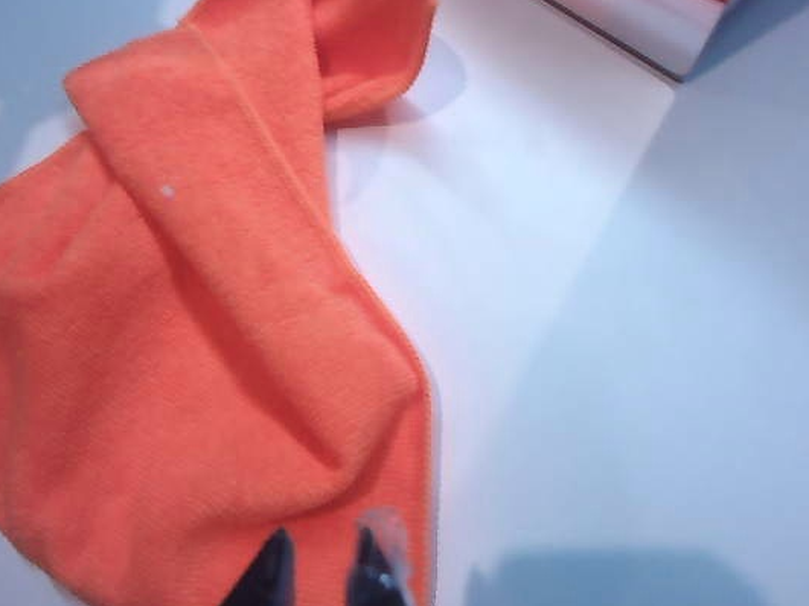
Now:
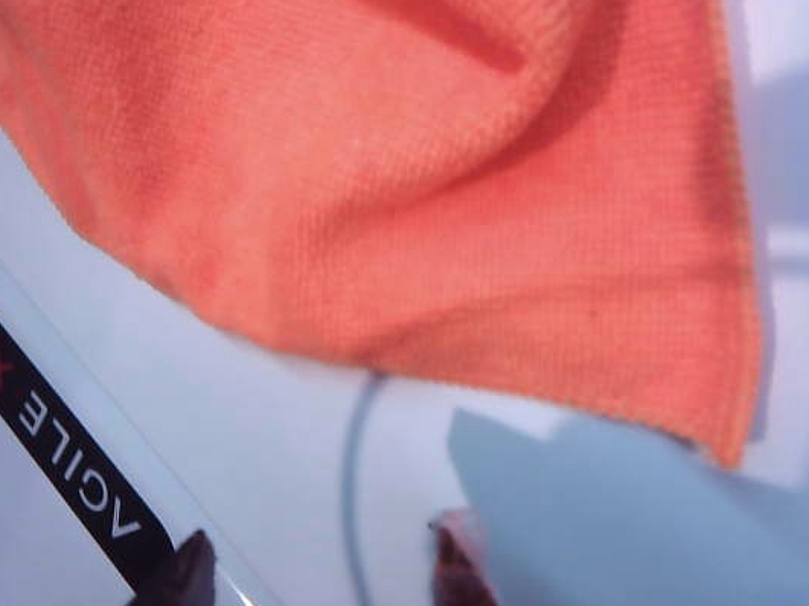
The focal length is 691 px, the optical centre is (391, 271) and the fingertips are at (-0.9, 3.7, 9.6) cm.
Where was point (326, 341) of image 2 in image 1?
out of view
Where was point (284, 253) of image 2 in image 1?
[160, 541]
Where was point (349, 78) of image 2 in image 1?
[231, 439]
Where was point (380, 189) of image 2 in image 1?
[240, 513]
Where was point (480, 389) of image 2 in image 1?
out of view
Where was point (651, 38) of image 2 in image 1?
[397, 469]
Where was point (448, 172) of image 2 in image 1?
[282, 513]
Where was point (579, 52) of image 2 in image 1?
[364, 468]
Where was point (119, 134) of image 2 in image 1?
[56, 431]
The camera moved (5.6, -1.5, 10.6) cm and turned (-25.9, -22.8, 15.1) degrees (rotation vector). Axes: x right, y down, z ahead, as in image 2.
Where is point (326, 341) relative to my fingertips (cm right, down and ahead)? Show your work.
Match in image 1: out of view, so can't triangulate
Depth by eye: about 15.2 cm
Right of the camera = (x - centre x) * depth / focal length = (326 - 391) * 15.2 / 691 = -1.4 cm
Down from the camera = (y - centre y) * depth / focal length = (341 - 271) * 15.2 / 691 = 1.5 cm
From the fingertips = (right, down, depth) - fingertips = (-1.4, 1.5, 15.2) - (-0.9, 3.7, 9.6) = (-0.5, -2.2, 5.6) cm
Between the fingers? no
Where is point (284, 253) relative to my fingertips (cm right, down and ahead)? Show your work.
Match in image 1: (160, 541)
Lens distortion: small
Without the rotation = (160, 541) rotated by (25.9, 22.8, -15.1) degrees = (481, 222)
Parallax in x = 481 - 284 = 197 px
Pixels from centre = 481 - 391 = 90 px
Depth = (focal length * move right - pixels from centre * move ahead) / parallax = (691 * 5.6 - 90 * 10.6) / 197 = (3869.6 - 954) / 197 = 2915.6 / 197 = 14.8 cm
Right of the camera = (x - centre x) * depth / focal length = (284 - 391) * 14.8 / 691 = -2.3 cm
Down from the camera = (y - centre y) * depth / focal length = (253 - 271) * 14.8 / 691 = -0.4 cm
From the fingertips = (right, down, depth) - fingertips = (-2.3, -0.4, 14.8) - (-0.9, 3.7, 9.6) = (-1.4, -4.1, 5.2) cm
Between the fingers? no
